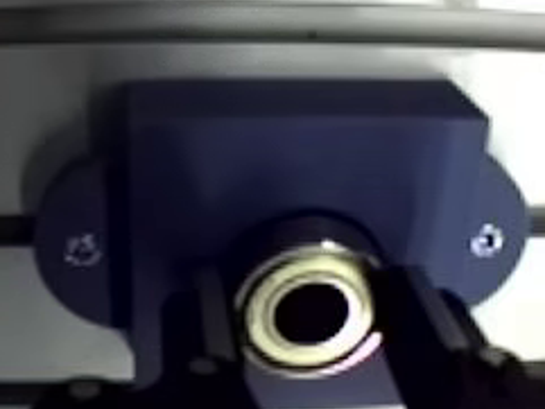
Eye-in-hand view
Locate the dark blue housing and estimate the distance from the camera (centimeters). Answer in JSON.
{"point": [301, 157], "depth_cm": 17.6}
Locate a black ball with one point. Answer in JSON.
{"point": null}
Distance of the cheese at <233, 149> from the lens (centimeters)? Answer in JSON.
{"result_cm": null}
